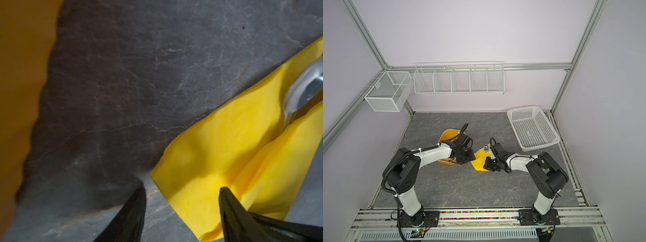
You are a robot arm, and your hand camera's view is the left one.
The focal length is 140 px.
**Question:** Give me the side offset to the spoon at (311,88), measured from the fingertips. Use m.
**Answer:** For the spoon at (311,88): 0.105 m to the right.

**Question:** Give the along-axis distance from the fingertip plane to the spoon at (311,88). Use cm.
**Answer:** 4.3 cm along the approach axis.

